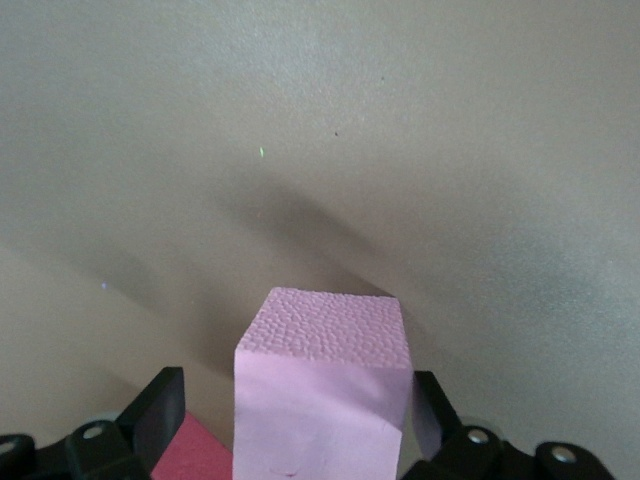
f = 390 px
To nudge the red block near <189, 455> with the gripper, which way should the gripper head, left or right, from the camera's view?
left
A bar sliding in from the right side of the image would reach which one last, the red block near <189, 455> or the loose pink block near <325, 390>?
the red block
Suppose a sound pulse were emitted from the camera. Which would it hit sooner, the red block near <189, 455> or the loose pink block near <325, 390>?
the loose pink block
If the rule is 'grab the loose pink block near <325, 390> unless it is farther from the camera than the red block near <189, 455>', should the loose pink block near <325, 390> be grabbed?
yes
